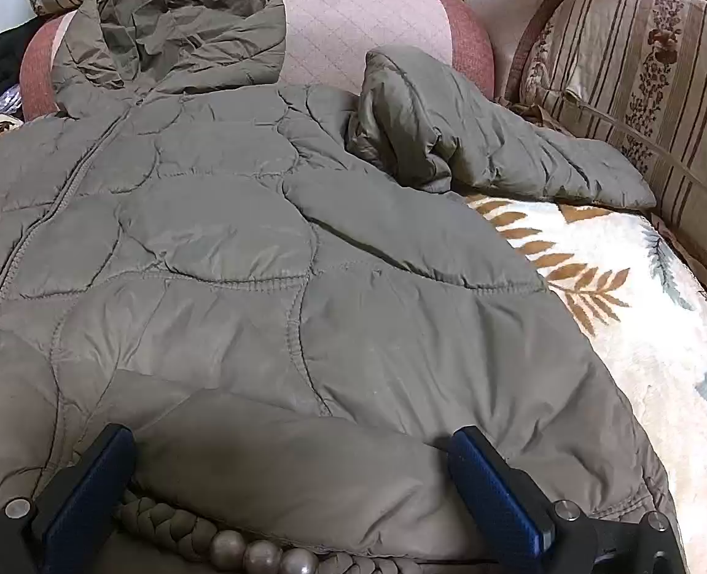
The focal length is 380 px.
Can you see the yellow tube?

nope

